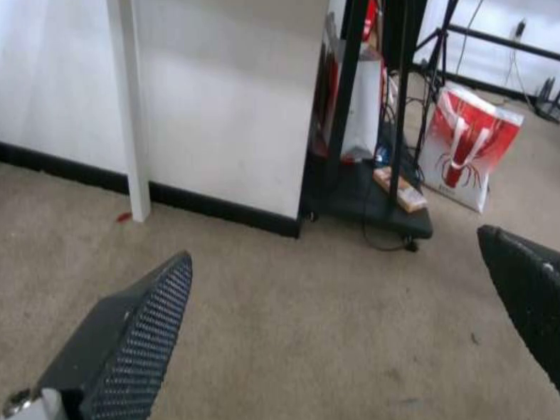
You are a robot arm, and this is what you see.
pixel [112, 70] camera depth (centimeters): 88.4
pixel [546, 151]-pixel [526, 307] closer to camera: pixel [526, 307]
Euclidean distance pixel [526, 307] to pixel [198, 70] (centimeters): 84.8
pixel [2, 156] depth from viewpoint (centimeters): 102.4
